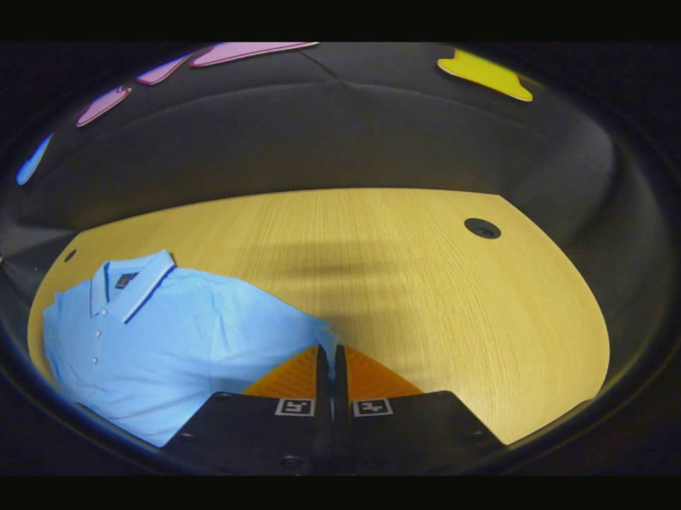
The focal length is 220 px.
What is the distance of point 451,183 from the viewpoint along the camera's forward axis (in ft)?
1.158

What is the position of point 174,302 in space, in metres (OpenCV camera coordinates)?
(-0.169, 0.051, 0.163)

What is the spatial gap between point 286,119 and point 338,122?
0.073 meters

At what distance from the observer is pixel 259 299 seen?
17.4 centimetres

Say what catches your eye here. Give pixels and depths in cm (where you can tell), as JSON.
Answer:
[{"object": "folded collar", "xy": [134, 280]}, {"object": "shirt", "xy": [173, 340], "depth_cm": 13.3}, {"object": "table", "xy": [442, 297], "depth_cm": 18.6}]

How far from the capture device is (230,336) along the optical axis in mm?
146

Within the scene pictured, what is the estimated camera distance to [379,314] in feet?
0.576

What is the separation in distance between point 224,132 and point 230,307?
0.276m

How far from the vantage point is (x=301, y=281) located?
0.663 feet

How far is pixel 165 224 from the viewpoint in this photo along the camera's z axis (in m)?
0.290

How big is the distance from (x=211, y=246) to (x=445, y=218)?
32.7cm

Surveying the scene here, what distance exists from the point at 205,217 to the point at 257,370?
289 millimetres

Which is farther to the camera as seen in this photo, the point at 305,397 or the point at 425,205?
the point at 425,205

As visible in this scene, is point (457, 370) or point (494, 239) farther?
point (494, 239)

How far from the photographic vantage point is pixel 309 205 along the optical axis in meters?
0.307

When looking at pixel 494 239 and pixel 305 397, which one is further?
pixel 494 239

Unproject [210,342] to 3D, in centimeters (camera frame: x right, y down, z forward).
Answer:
(-10.8, 8.1, 13.9)

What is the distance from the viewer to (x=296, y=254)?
0.229 metres
